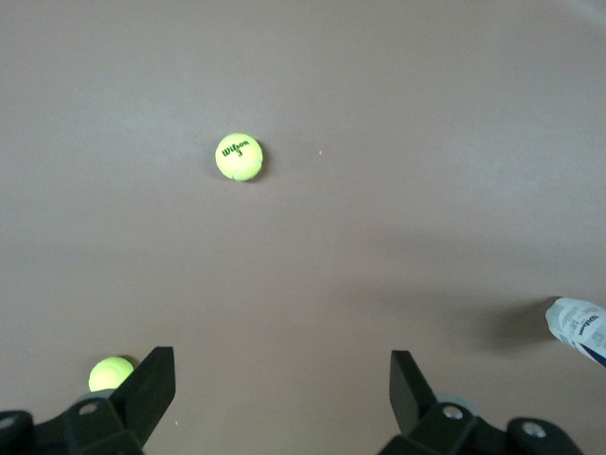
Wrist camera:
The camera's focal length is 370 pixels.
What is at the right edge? A white container with printed text.
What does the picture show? Two yellow-green tennis balls and a partly visible white labelled container lie on a plain grey-brown surface, with black gripper fingers at the bottom edge.
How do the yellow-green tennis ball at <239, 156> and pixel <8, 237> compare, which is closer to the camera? The yellow-green tennis ball at <239, 156>
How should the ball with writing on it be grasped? Close the fingers around its opposite sides.
